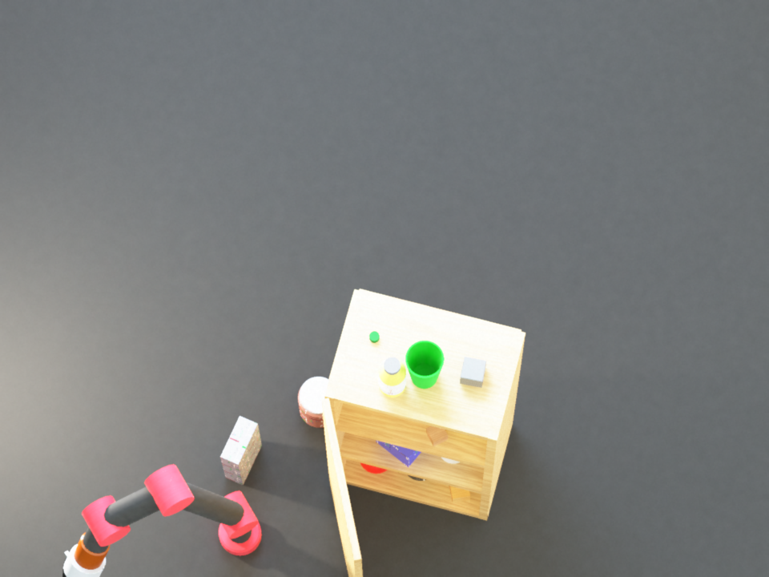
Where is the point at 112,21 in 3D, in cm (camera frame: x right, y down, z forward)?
(-58.5, -57.5, 591.2)

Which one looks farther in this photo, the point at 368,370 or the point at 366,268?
the point at 366,268

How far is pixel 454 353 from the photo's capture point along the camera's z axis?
16.476ft

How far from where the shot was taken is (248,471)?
5.587 meters

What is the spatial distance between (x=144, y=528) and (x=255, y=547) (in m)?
0.230

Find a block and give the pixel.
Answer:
[473, 372]

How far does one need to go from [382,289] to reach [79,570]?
969 mm

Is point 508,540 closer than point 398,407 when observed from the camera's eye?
No

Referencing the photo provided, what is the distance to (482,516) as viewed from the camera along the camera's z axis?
18.177 ft

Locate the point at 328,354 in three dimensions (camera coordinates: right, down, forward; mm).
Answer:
(-117, 136, 5675)

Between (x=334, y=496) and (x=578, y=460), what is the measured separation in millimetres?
527

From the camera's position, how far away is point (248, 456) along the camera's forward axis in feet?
18.079

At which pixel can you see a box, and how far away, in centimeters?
[241, 450], 543.8 centimeters

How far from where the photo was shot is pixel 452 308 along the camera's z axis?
224.58 inches

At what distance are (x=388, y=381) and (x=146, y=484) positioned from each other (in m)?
0.479

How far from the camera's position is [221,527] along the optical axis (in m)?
5.526

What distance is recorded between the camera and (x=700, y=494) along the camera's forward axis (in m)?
5.577

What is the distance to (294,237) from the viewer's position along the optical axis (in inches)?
226.58
